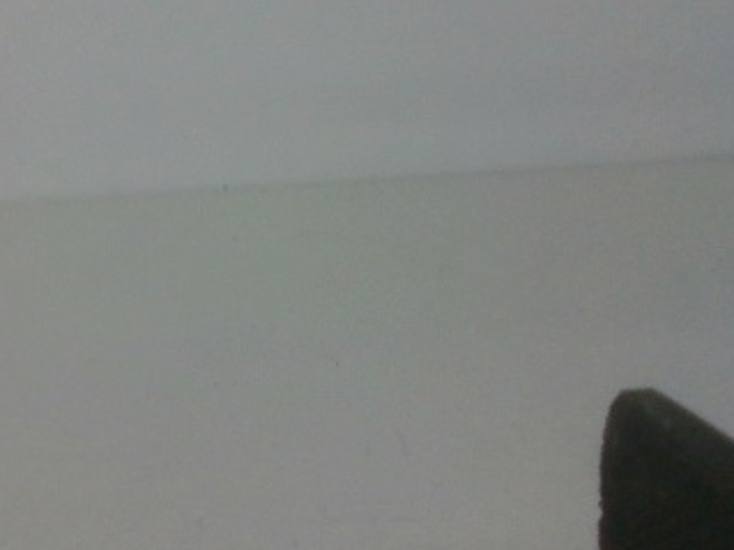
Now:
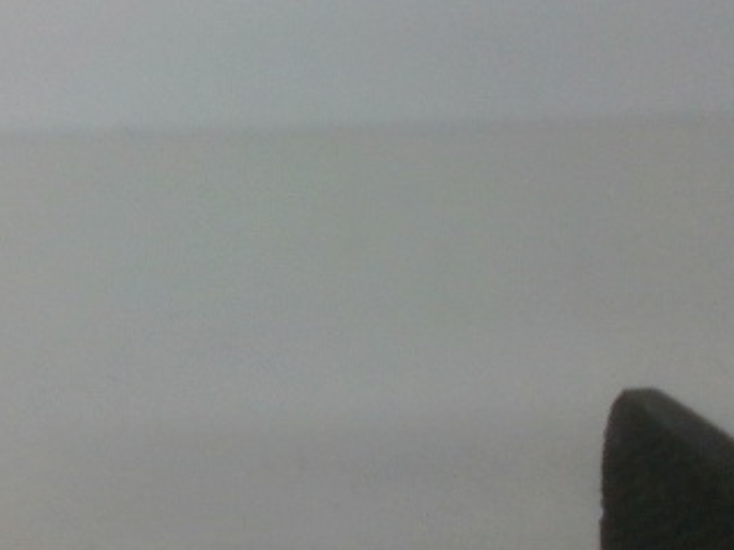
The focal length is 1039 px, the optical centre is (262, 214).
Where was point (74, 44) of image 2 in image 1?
[179, 103]
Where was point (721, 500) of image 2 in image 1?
on the gripper
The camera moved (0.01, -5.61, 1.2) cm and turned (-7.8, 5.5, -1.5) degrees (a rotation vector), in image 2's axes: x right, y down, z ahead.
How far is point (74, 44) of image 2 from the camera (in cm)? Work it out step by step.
Same point in image 1: (179, 103)
Lens distortion: small
With the camera's turn undone = (179, 103) rotated by (7.8, -5.5, 1.5) degrees = (79, -49)
Disparity in y = -49 - 44 = -93 px
Pixels from centre = -49 - 214 = -263 px
Depth = (focal length · move down - pixels from centre · move ahead) / disparity = (1039 · (-5.61) - (-263) · 1.2) / (-93) = (-5828.79 - (-315.6)) / (-93) = -5513.19 / (-93) = 59.3 cm
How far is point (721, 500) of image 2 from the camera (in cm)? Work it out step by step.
Same point in image 1: it moves with the camera, so can't triangulate
Depth ≈ 9.1 cm
